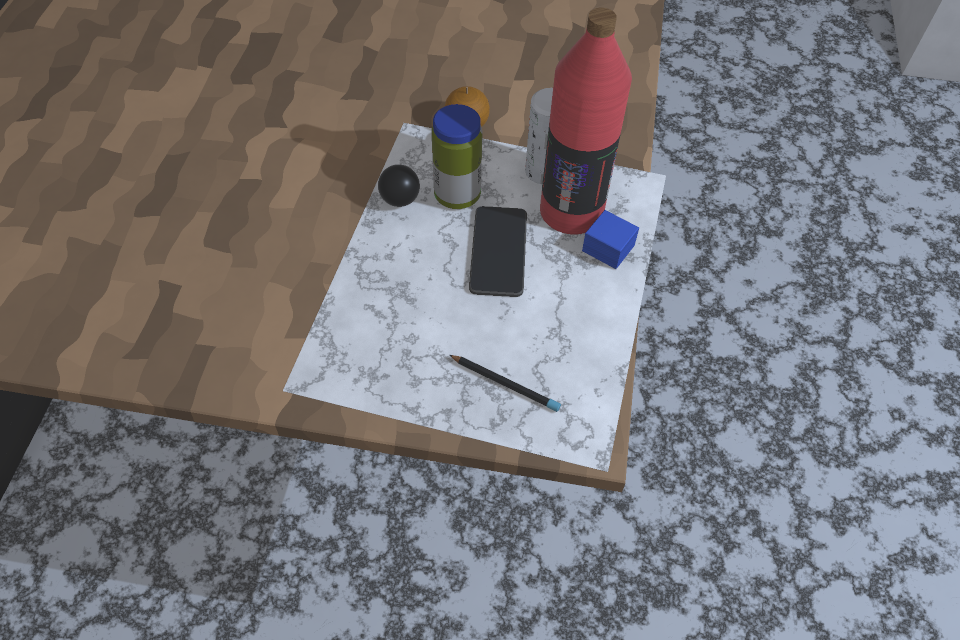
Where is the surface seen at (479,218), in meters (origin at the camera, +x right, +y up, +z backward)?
(-0.001, 0.136, -1.146)

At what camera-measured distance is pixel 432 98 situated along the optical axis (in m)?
1.287

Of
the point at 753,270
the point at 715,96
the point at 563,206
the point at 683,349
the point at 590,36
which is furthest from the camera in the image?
the point at 715,96

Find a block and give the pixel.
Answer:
(610,239)

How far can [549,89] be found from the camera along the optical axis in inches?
43.48

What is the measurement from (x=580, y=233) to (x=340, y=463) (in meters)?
0.747

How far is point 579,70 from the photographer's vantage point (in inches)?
37.03

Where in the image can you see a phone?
(498, 252)

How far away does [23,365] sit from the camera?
1019mm

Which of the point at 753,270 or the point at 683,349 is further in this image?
the point at 753,270

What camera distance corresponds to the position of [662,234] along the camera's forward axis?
6.445ft

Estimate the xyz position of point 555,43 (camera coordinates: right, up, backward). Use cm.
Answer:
(12.1, 44.2, -136.3)

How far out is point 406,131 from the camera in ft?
4.090

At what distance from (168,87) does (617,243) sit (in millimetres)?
725

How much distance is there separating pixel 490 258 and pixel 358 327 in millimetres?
194

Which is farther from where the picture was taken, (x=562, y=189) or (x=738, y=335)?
(x=738, y=335)

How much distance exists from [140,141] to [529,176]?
0.562 meters

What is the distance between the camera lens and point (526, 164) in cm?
118.4

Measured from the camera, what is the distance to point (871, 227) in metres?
1.986
